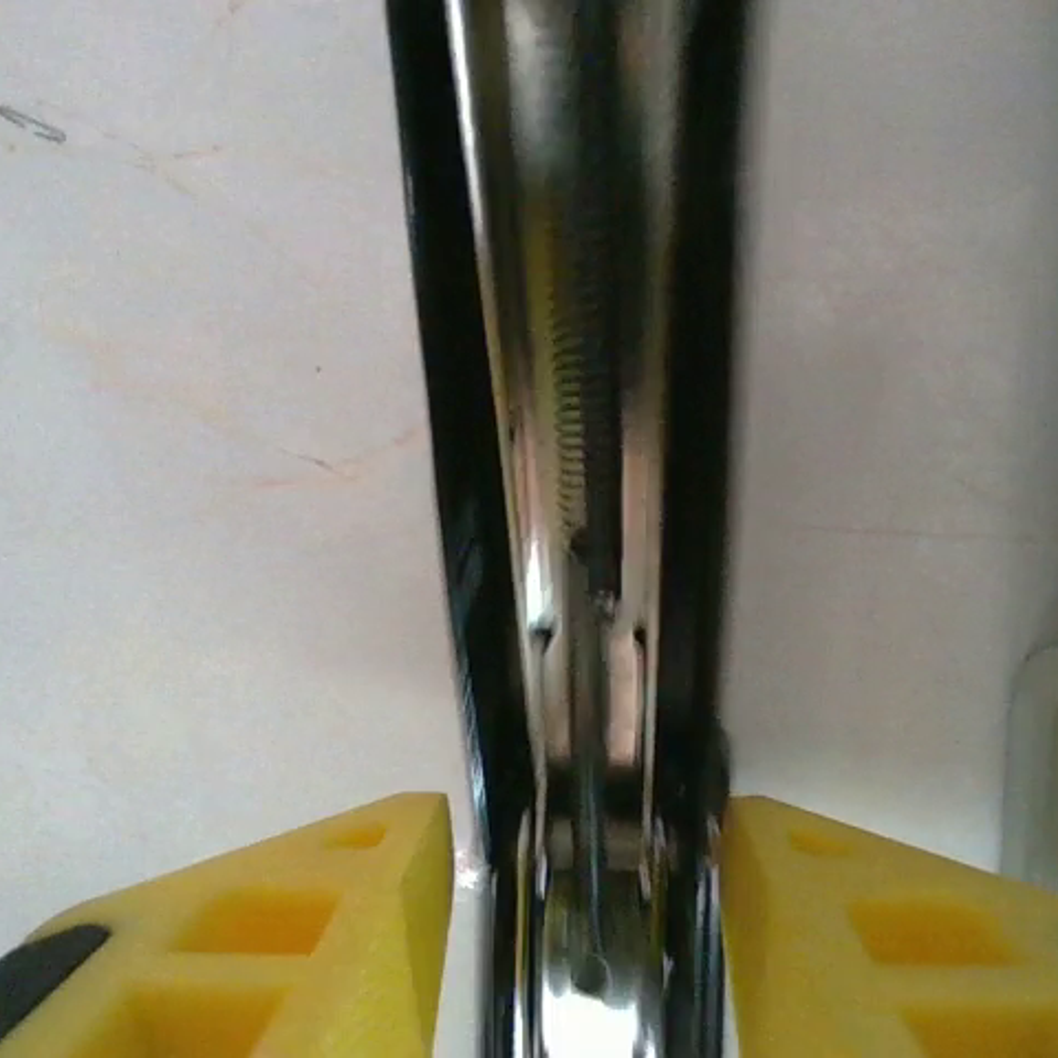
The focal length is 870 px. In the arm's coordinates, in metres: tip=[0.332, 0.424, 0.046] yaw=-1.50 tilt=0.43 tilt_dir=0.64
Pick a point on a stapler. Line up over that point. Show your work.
Stapler: pixel (591, 441)
Spot straight below the gripper: (606, 804)
Offset right in the image ≈ -0.001 m
Offset up in the image ≈ 0.043 m
Image right, in the arm's axes = (cos(yaw), sin(yaw)) = (cos(-1.50), sin(-1.50)) = (0.071, -0.997)
Image up, in the arm's axes = (-sin(yaw), cos(yaw)) = (0.997, 0.071)
Move = offset right · image right + offset up · image up = -0.001 · (0.071, -0.997) + 0.043 · (0.997, 0.071) = (0.043, 0.004) m
Target = tip + move = (0.332, 0.424) + (0.043, 0.004) = (0.375, 0.428) m
Distance to move = √(0.043² + 0.004²) = 0.043 m
Already lined up (within 0.02 m)? 0.043 ≥ 0.02, so no
